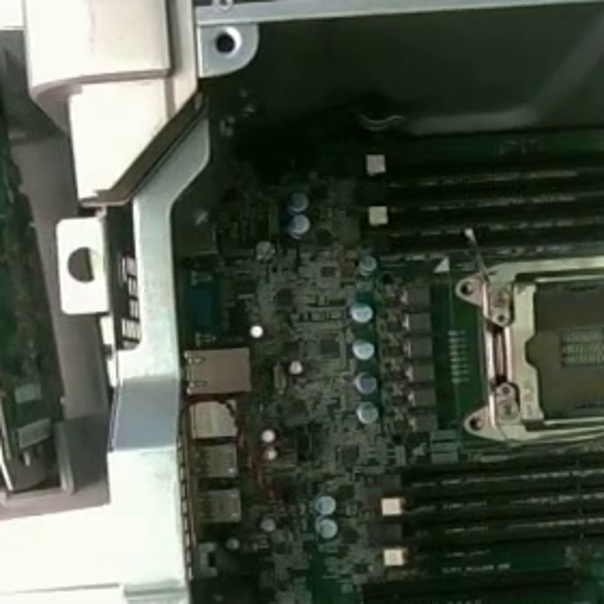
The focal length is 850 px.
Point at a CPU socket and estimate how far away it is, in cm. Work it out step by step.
Position in the image: (583, 329)
Opposite edges: (576, 256), (588, 439)
Apparent size = √((588 - 576)² + (439 - 256)²) = 183 px
Physical size ≈ 7.6 cm
Depth = focal length × physical size / apparent size = 850 × 7.6 / 183 = 35.3 cm
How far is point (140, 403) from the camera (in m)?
0.214
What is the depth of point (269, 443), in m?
0.352
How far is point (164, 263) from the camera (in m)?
0.218
